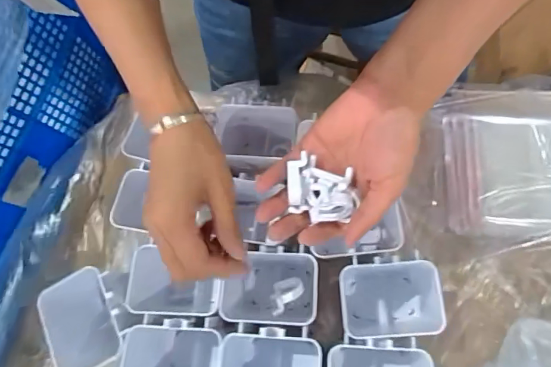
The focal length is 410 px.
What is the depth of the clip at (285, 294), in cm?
39.8
